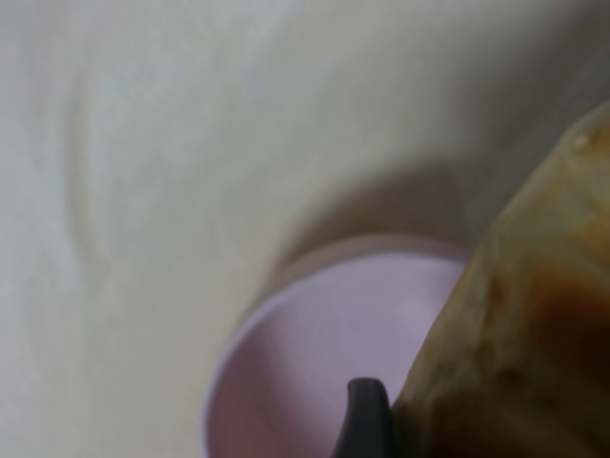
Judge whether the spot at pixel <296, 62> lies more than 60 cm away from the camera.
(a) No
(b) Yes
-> (a) No
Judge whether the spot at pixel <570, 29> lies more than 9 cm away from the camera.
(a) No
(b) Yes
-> (b) Yes
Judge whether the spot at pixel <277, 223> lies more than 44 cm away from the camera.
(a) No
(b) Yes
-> (a) No
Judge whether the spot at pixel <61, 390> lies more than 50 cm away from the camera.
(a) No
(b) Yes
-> (a) No
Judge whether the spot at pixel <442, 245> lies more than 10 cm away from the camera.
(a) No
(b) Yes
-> (b) Yes
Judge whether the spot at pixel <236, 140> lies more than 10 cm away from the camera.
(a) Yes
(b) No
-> (a) Yes
